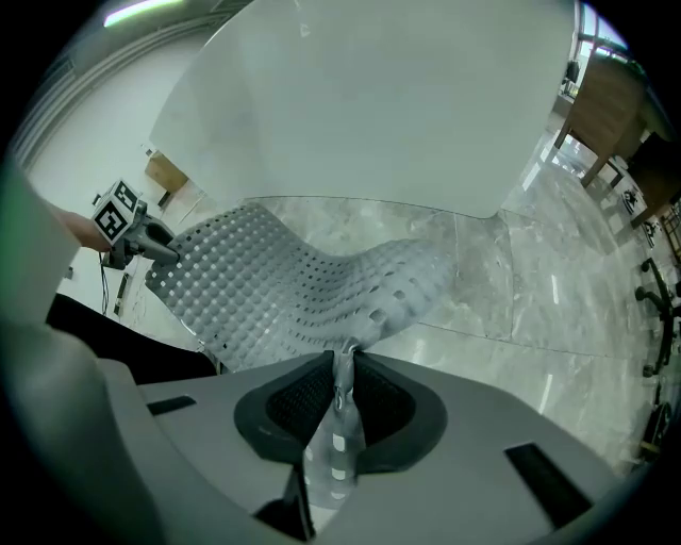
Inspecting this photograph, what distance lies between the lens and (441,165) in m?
0.300

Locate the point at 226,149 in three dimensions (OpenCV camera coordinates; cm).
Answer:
(-42.3, -44.1, 40.7)

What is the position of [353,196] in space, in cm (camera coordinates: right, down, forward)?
(3.0, -25.7, 50.4)

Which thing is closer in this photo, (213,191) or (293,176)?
(293,176)

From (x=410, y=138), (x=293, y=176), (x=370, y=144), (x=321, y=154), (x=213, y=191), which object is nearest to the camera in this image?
(x=410, y=138)

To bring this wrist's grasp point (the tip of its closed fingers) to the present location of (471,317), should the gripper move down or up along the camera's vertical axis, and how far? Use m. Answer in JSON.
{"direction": "down", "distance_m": 0.051}

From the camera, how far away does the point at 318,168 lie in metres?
0.433

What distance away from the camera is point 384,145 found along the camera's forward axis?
30.6 centimetres

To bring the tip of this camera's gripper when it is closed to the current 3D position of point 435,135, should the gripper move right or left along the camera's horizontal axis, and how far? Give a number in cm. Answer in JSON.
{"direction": "right", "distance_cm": 19.3}

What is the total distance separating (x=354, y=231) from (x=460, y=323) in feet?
1.201

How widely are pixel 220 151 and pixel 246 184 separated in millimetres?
188

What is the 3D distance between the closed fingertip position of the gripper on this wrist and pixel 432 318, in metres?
0.313

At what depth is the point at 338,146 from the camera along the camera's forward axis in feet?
1.128

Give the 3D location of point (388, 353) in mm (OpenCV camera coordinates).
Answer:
(99, 182, 332)

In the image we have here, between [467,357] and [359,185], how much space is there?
540 mm

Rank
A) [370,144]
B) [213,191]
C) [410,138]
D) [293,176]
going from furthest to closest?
[213,191] > [293,176] > [370,144] > [410,138]

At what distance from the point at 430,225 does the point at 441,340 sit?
0.994ft

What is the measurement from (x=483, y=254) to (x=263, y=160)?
28.73 inches

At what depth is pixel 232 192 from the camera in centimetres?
67.5

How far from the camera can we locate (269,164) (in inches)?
17.93

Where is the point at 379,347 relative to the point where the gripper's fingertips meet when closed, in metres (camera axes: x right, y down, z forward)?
(0.086, 0.117, 0.235)

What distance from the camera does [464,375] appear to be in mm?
271

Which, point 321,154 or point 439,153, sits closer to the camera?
point 439,153

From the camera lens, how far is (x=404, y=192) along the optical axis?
417 mm

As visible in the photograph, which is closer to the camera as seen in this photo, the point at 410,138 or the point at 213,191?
the point at 410,138

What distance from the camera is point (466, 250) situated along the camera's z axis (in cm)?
36.1

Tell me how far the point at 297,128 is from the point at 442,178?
38.4 cm
